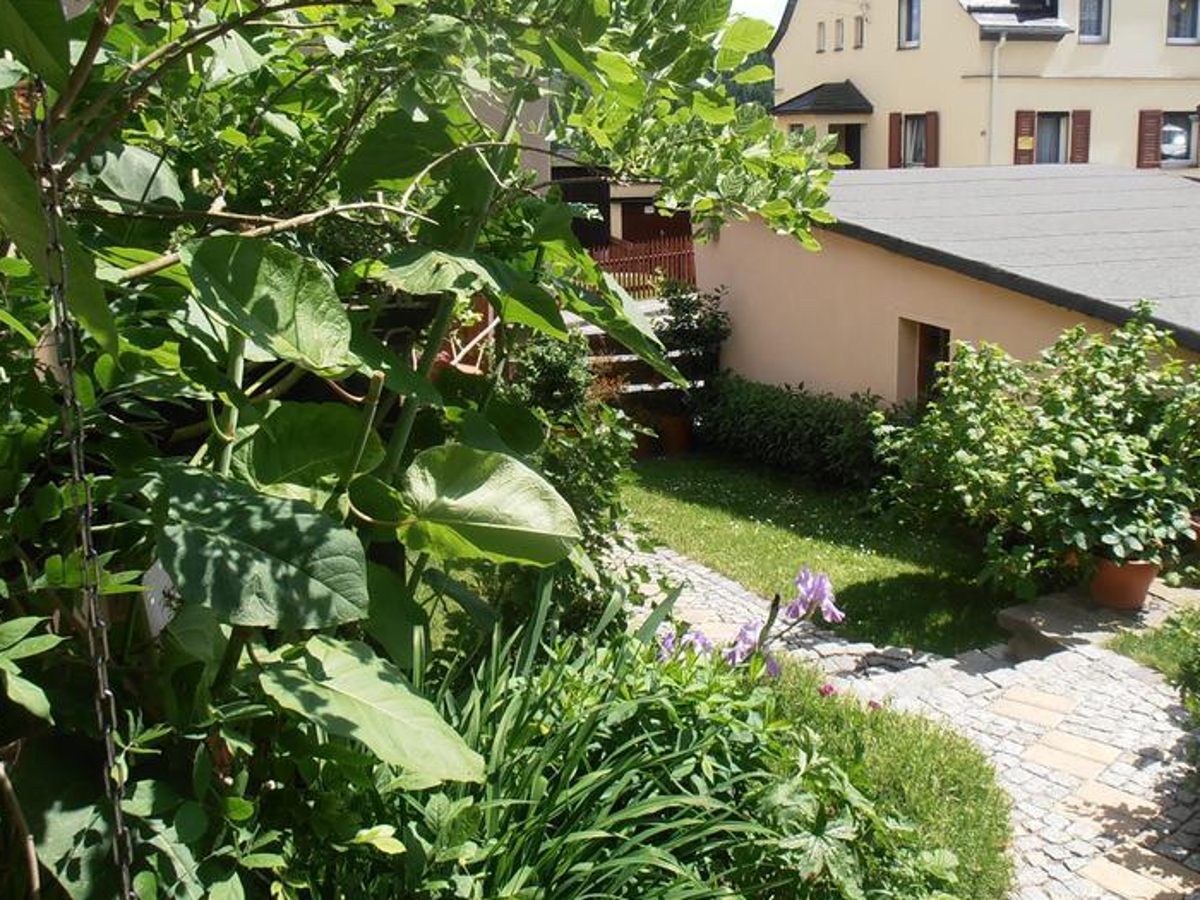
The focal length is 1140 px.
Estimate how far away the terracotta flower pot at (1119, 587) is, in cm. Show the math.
Edges: (1089, 583), (1153, 583)
Actual size ~ 34.3 cm
Size in the image = 1153 - 1089 = 64 px
Depth = focal length * actual size / size in the image = 1140 * 34.3 / 64 = 611.0 cm
